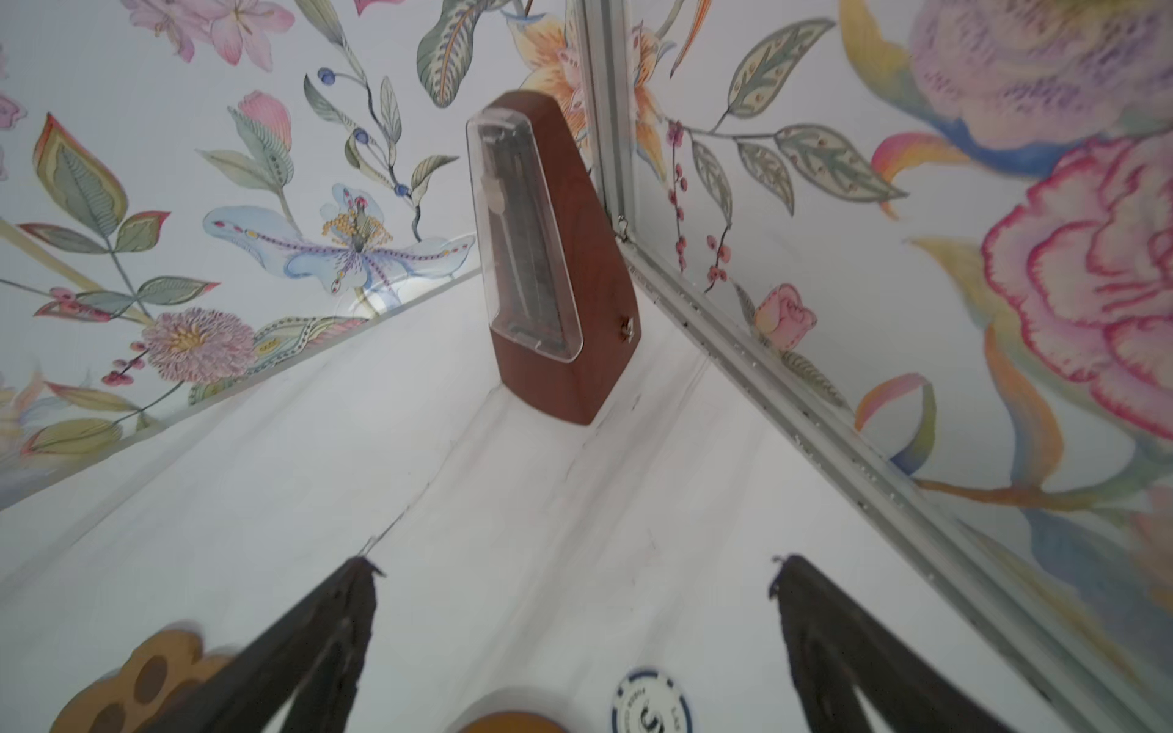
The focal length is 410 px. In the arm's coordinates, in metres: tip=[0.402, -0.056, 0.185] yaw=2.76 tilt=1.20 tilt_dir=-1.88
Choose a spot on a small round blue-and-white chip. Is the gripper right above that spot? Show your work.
Small round blue-and-white chip: at (648, 701)
Spot straight below the gripper: (624, 668)
Offset right in the image ≈ 0.011 m
Offset up in the image ≈ -0.014 m
Image right, in the arm's axes = (cos(yaw), sin(yaw)) = (cos(2.76), sin(2.76)) = (-0.928, 0.372)
Image up, in the arm's axes = (-sin(yaw), cos(yaw)) = (-0.372, -0.928)
Move = offset right · image right + offset up · image up = 0.011 · (-0.928, 0.372) + (-0.014) · (-0.372, -0.928) = (-0.005, 0.017) m
Goal = tip + move = (0.402, -0.056) + (-0.005, 0.017) = (0.397, -0.039) m
Distance to move = √((-0.005)² + 0.017²) = 0.018 m
Lined up (within 0.02 m)? 0.018 < 0.02, so yes
